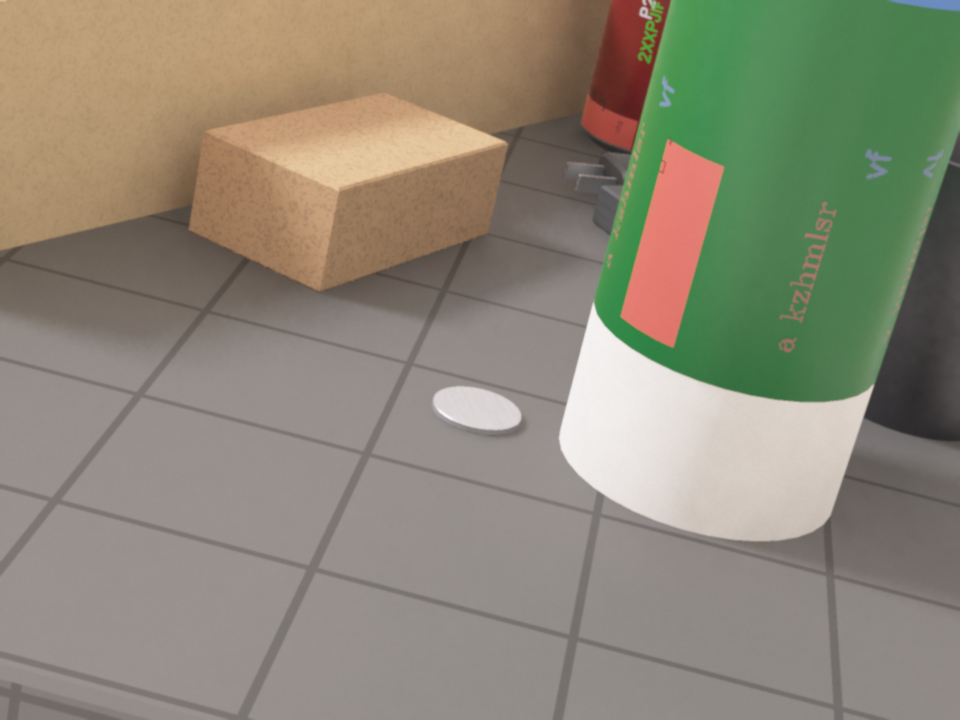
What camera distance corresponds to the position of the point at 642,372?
1.492 ft

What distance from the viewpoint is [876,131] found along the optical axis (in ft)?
1.376

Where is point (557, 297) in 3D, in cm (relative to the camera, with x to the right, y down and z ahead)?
(2.5, -2.0, 58.7)

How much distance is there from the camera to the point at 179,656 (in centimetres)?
36.7

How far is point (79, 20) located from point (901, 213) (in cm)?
23.7

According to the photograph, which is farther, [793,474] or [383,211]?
[383,211]

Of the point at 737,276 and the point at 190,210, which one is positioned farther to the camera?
the point at 190,210

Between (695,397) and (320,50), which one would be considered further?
(320,50)

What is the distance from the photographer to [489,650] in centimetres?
39.3

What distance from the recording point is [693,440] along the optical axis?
0.453 m

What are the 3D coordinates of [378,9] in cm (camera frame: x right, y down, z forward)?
(-3.5, -12.2, 63.5)

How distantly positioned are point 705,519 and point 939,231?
119 mm

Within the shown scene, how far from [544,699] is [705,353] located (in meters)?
0.104

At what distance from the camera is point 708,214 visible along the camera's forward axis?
43.4 centimetres

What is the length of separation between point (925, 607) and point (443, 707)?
14.3 cm

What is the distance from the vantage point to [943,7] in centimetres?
41.0

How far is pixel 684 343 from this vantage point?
44.6 centimetres

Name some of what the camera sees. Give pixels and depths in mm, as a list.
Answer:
- box (345, 188): 538 mm
